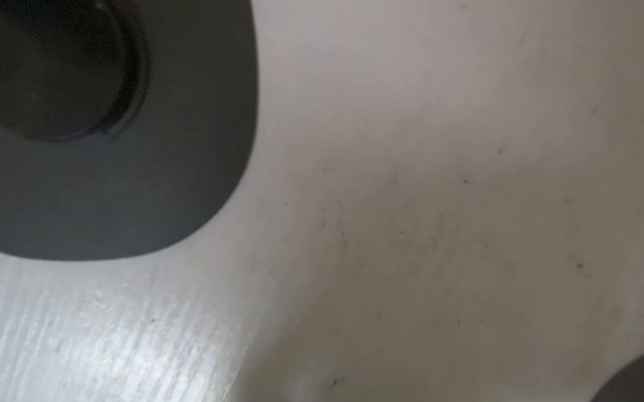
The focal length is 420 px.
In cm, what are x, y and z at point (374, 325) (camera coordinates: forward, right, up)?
(10.7, 1.4, -3.0)

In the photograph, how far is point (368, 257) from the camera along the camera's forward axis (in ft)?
0.35

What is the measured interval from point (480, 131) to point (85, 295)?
10.3 centimetres

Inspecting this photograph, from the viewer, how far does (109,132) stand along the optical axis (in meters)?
0.10

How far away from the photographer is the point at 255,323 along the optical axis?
107 mm

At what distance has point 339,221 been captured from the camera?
10.5 centimetres

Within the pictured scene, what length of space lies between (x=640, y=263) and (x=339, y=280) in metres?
0.08

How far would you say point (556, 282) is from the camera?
10.6 cm

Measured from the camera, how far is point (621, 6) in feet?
0.33

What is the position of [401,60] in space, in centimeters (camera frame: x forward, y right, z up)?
(10.1, 1.9, 3.1)

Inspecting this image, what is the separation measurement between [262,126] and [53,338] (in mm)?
69

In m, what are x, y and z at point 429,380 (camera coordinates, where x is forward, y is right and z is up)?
(0.108, 0.029, -0.045)

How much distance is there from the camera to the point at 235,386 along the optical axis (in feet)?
0.35

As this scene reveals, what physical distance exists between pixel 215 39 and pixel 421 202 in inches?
2.33

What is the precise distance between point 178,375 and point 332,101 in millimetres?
74

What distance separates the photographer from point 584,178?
10.3cm

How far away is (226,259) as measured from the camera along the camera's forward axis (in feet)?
0.34
